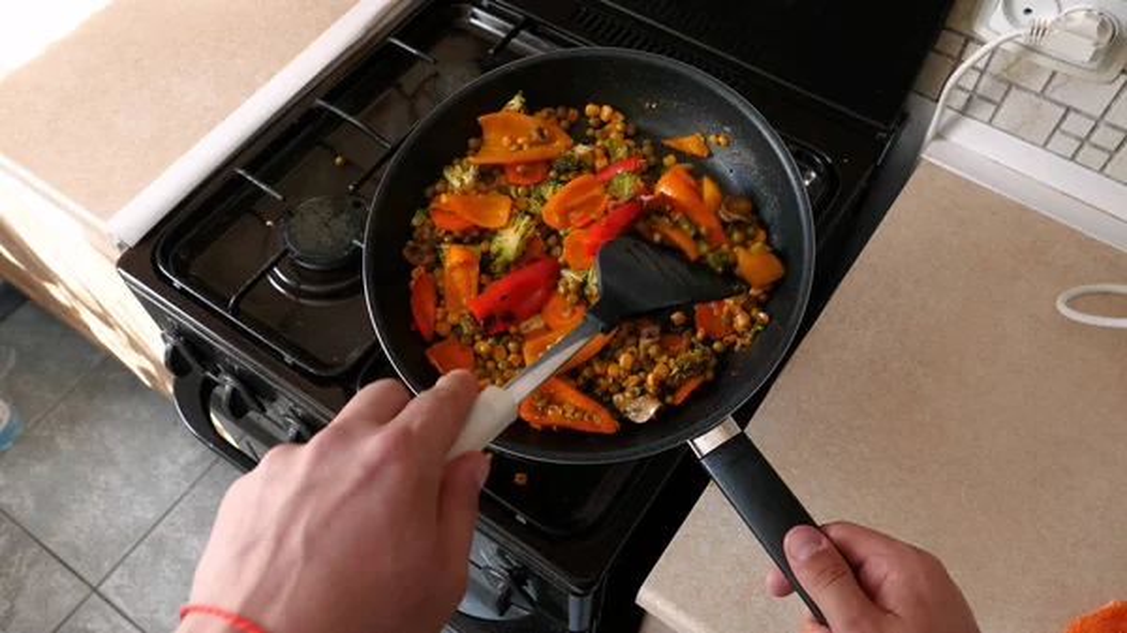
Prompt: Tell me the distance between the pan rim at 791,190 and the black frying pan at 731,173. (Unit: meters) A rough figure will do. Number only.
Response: 0.06

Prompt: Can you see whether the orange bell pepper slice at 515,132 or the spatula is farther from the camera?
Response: orange bell pepper slice

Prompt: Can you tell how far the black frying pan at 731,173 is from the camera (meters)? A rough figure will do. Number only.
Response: 0.89

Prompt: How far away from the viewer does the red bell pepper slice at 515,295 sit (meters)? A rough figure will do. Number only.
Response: 0.84

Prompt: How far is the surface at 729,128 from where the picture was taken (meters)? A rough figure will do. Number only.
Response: 0.89

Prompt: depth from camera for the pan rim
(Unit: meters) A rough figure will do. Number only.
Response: 0.84

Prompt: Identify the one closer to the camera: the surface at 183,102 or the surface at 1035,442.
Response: surface at 1035,442

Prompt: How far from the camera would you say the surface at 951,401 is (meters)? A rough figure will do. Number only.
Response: 0.82

